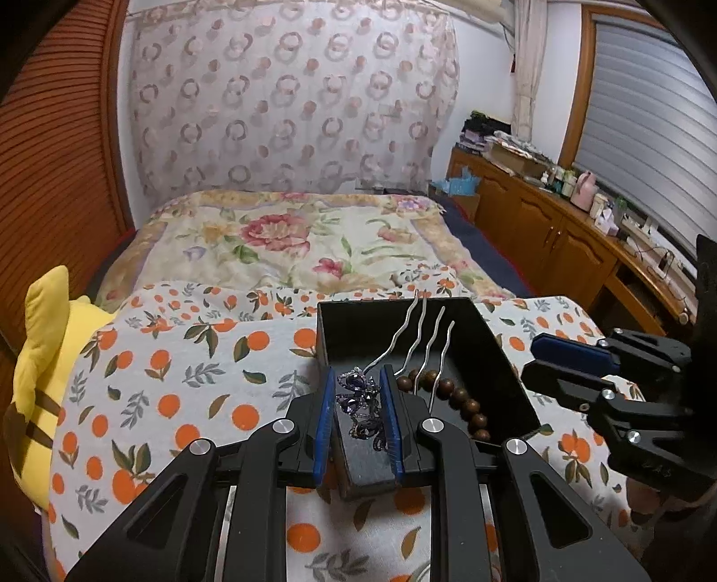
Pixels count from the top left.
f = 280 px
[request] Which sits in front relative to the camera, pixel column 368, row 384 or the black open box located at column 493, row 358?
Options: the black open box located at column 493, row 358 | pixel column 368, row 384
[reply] pixel column 368, row 384
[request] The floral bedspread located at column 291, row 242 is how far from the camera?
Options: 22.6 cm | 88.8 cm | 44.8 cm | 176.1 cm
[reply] 88.8 cm
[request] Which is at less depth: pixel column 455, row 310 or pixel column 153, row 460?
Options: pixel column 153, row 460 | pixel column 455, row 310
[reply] pixel column 153, row 460
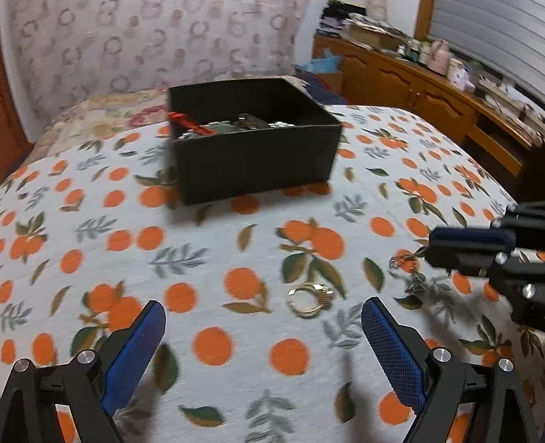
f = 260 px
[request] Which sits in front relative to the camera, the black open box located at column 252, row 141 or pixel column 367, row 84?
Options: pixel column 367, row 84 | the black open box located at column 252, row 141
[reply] the black open box located at column 252, row 141
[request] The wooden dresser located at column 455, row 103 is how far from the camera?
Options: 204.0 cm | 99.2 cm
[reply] 99.2 cm
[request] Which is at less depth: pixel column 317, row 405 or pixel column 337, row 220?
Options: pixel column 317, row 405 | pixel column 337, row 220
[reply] pixel column 317, row 405
